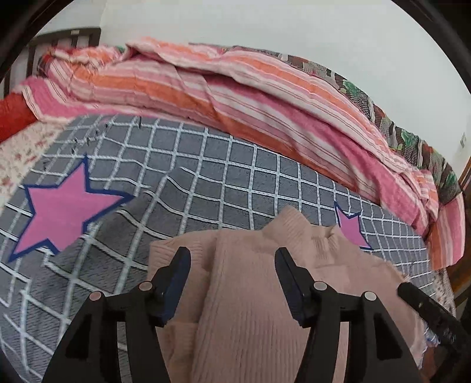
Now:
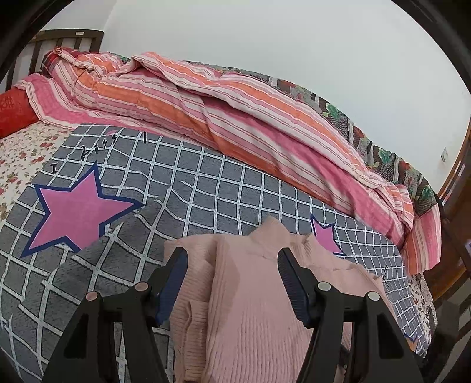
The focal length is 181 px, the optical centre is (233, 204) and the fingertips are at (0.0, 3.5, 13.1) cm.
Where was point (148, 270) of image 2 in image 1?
[133, 276]
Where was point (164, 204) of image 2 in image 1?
[156, 196]
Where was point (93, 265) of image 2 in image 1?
[69, 272]
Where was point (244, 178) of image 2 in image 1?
[256, 161]
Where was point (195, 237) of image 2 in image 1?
[193, 235]
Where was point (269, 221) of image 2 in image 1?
[286, 211]
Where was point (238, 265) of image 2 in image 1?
[242, 266]
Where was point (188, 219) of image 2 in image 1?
[187, 212]
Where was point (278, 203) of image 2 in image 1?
[297, 190]
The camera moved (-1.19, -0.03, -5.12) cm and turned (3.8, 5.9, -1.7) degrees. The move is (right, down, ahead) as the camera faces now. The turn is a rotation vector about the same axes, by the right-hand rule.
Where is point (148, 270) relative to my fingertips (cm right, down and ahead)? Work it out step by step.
Match in image 1: (133, 276)
Lens distortion: too large to triangulate
Depth by eye ≈ 16.7 cm
Right of the camera ≈ -8.9 cm
Down from the camera ≈ 6.8 cm
Offset = (right, down, depth) − fingertips = (-8.9, 6.8, 16.7) − (0.0, 3.5, 13.1) = (-8.9, 3.3, 3.6) cm
Would closing now pinch that exact spot? no
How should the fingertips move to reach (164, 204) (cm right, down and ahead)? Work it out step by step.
Match in image 1: (156, 196)
Lens distortion: small
With the camera's turn undone = (156, 196) rotated by (-3.8, -5.9, 1.7) degrees = (133, 205)
Shift in x = 133 − 164 = -31 px
Pixels from centre = 133 − 233 = -100 px
Depth = (focal length × move right − pixels from centre × move ahead) / shift = (181 × (-1.19) − (-100) × (-5.12)) / (-31) = (-215.39 − 512) / (-31) = -727.39 / (-31) = 23.5 cm
Right of the camera ≈ -9.4 cm
Down from the camera ≈ -0.1 cm
Offset = (right, down, depth) − fingertips = (-9.4, -0.1, 23.5) − (0.0, 3.5, 13.1) = (-9.4, -3.6, 10.4) cm
Would closing now pinch that exact spot? no
